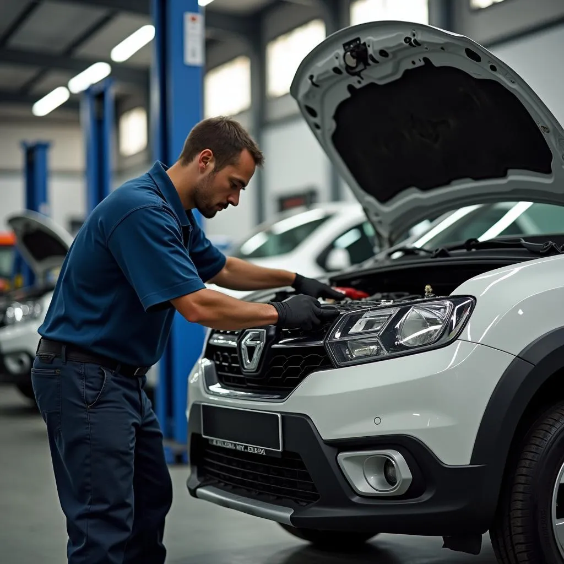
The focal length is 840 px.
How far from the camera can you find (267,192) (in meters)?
16.9

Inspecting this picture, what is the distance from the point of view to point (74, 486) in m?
2.32

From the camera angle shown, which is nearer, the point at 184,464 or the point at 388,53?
the point at 388,53

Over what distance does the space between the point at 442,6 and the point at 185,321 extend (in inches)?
330

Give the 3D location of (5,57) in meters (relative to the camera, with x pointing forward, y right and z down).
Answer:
(17.50, -5.74, -4.66)

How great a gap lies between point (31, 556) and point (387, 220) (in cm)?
201

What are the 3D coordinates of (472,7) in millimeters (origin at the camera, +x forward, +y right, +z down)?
(11492, 2602, -3744)

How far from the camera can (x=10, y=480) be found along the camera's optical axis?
185 inches

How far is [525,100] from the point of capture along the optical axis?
2699 mm

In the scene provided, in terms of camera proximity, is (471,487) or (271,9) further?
(271,9)

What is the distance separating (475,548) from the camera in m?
2.31

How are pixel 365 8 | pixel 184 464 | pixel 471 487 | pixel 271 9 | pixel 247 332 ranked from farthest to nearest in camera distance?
1. pixel 271 9
2. pixel 365 8
3. pixel 184 464
4. pixel 247 332
5. pixel 471 487

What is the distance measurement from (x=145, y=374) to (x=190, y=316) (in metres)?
0.34

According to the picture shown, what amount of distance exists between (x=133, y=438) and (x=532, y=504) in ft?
3.69

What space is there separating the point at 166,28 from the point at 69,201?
18968 millimetres

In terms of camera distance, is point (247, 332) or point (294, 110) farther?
point (294, 110)

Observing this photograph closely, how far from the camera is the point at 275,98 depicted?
1628cm

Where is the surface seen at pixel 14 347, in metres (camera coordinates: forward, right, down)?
(6.79, -2.16, 0.53)

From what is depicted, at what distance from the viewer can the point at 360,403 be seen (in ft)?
7.50

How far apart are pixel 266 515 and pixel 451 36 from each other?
1.60 meters

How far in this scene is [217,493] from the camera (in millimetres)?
2721

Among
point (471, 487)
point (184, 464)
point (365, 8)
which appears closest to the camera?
point (471, 487)

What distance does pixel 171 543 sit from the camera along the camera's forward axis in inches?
134
